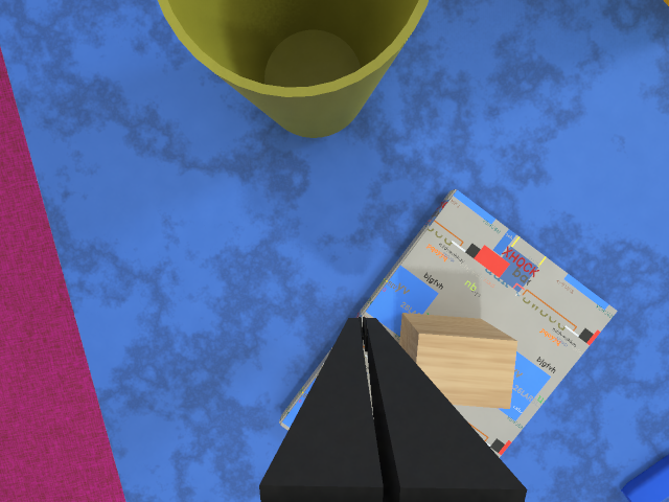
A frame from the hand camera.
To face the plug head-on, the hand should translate 7 in to the right and 4 in down.
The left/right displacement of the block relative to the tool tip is 2 in to the right.
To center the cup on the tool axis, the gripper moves 1 in to the left and 5 in up.
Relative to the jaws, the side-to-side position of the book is 3 in to the right.
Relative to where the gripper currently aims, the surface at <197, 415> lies 4 in to the left and 3 in down.
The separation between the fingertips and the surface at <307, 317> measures 2 in.
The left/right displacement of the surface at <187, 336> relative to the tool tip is 4 in to the left.
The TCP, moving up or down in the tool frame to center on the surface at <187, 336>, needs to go 1 in down.
